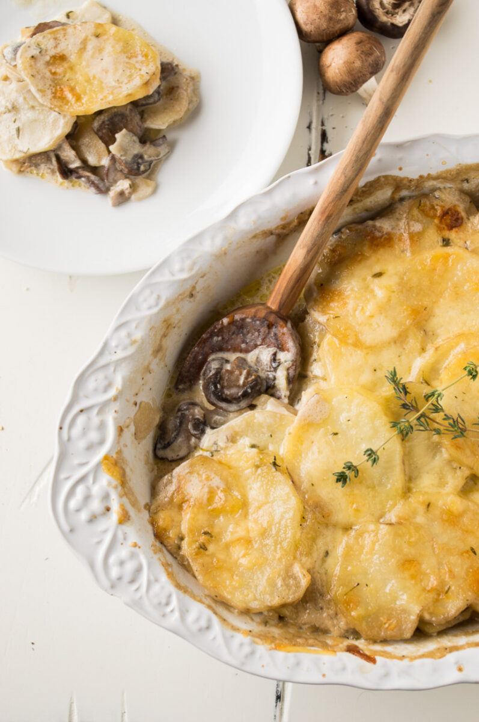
In terms of distance to the camera, which is greater: the whole mushroom seen at (352, 64) or the browned potato slice seen at (235, 527)?
=> The whole mushroom.
Measure the width of the browned potato slice seen at (235, 527) from the image.
=> About 5.2 cm.
the whole mushroom seen at (352, 64) how wide
=> About 3.4 cm.
